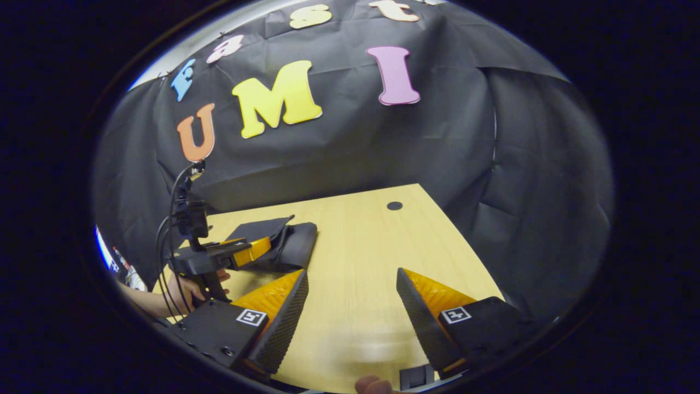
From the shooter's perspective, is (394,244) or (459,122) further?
(459,122)

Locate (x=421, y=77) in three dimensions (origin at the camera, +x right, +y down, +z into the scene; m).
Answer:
(0.274, -0.547, 0.470)

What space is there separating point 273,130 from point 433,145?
2.111ft

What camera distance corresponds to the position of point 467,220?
83.6 cm

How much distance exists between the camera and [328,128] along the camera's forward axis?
22.75 inches

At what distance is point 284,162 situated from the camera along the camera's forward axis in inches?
25.18

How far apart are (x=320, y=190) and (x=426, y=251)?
1.654 ft

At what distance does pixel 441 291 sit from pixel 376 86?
67.4 centimetres

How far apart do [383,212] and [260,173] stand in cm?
52.6

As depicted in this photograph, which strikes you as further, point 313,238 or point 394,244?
point 313,238

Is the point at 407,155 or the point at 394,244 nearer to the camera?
the point at 394,244

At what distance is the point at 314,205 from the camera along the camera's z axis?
69.2 cm

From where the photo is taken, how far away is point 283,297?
98mm

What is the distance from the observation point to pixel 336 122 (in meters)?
0.568

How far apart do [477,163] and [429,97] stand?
1.308 ft

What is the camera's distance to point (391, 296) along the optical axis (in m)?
0.284

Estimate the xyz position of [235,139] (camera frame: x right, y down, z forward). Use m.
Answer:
(-0.482, -0.296, 0.570)

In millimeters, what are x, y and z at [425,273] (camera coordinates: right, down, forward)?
(155, 170, 314)

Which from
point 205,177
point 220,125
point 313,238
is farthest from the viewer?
point 205,177

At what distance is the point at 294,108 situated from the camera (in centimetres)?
53.0

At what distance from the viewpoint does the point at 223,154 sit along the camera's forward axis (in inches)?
23.58

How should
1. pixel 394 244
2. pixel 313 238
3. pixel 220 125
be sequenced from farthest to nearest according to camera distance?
pixel 220 125 > pixel 313 238 > pixel 394 244

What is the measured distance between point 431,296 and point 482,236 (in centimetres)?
98.1
